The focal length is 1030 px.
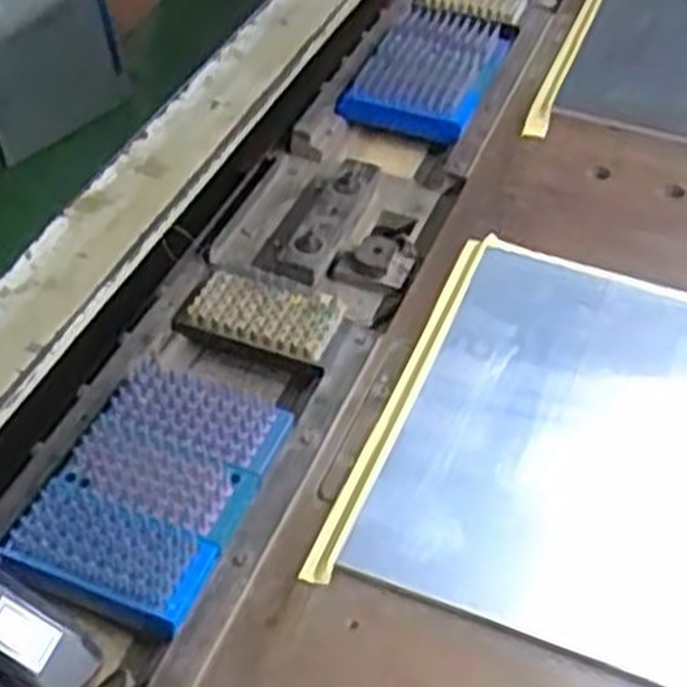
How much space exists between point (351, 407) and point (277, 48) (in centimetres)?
40.0

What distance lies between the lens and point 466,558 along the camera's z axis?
610 millimetres

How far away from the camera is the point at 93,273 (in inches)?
27.71

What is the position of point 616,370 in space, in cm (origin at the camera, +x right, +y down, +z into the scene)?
(18.9, 1.9, 72.8)

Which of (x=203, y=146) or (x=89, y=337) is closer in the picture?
(x=89, y=337)

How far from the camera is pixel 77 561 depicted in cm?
57.4

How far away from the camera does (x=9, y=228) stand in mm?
2023

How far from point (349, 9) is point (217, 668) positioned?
782 millimetres

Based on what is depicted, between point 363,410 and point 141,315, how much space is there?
18.2cm

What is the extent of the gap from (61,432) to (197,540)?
13.5 centimetres

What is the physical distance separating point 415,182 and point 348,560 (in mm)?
440

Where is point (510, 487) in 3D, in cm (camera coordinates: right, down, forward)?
(10.4, 9.0, 64.9)

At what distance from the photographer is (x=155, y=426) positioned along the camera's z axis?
25.46 inches

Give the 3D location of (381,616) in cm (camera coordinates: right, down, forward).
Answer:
(2.1, 15.4, 58.5)

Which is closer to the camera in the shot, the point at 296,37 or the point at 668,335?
the point at 668,335

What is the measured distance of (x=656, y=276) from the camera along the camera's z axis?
80.8cm

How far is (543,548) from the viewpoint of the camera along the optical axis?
0.617 metres

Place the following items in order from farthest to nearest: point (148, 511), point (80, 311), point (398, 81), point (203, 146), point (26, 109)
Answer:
point (26, 109) → point (398, 81) → point (203, 146) → point (80, 311) → point (148, 511)

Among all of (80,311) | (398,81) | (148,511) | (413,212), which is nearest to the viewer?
(148,511)

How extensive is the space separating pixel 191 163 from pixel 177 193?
0.031m

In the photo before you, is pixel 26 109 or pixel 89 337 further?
pixel 26 109

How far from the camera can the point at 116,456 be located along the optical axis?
631mm

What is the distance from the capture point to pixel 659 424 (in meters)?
0.695
